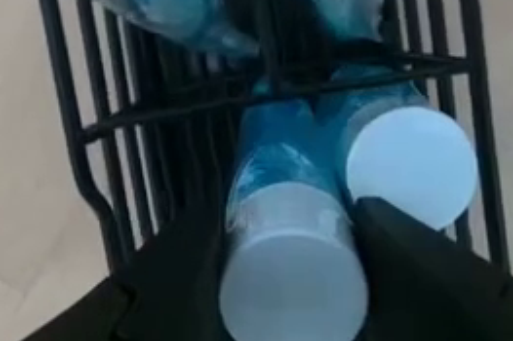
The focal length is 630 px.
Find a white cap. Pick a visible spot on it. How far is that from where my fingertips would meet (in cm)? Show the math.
Where the fingertips would meet: at (286, 220), depth ≈ 11.0 cm
White cap: at (410, 164), depth ≈ 11.4 cm
Forward = object depth - fingertip depth = 11.4 - 11.0 = 0.4 cm
Right of the fingertips ≈ 2.3 cm
Down from the fingertips ≈ -0.9 cm
Distance = sqrt(forward^2 + right^2 + down^2) = sqrt(0.4^2 + 2.3^2 + (-0.9)^2) = 2.5 cm
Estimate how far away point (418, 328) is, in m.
0.078
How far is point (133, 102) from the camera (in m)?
0.206
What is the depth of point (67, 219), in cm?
22.0
